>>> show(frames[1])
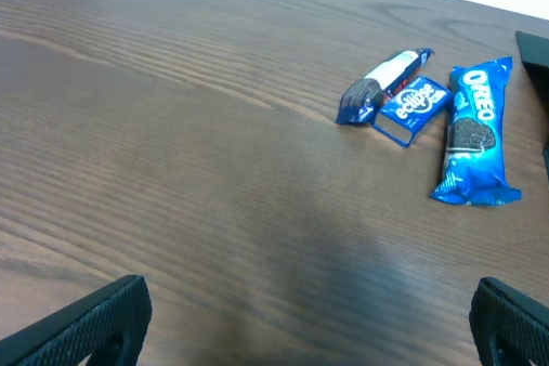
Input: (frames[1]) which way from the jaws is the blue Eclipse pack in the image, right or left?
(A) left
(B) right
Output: (B) right
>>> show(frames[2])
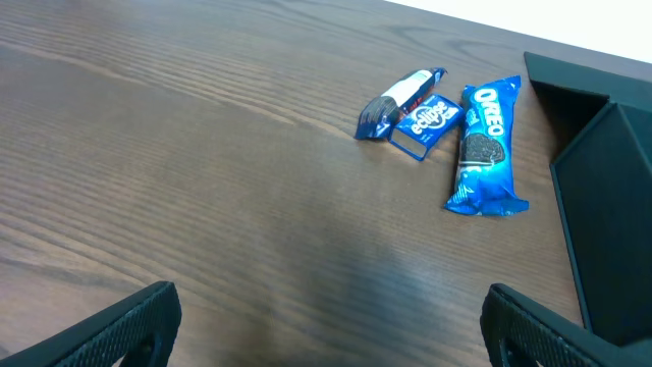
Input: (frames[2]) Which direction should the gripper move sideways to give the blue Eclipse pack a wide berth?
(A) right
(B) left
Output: (B) left
